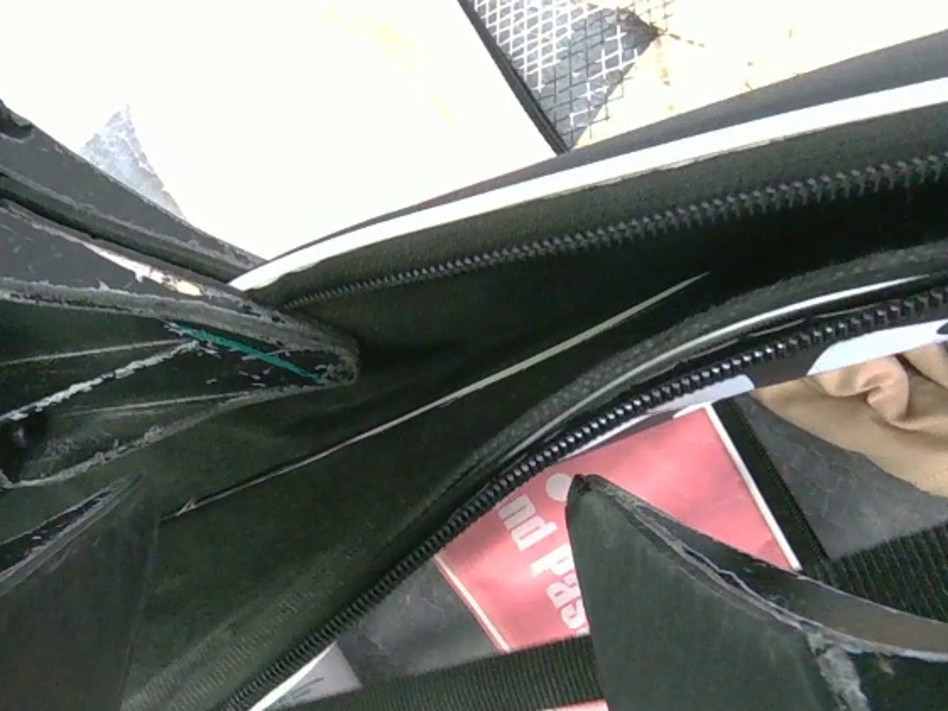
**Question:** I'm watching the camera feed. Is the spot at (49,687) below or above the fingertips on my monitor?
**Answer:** below

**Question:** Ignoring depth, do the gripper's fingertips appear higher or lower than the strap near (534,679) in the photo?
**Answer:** higher

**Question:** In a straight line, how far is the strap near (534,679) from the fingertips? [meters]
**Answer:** 0.191 meters

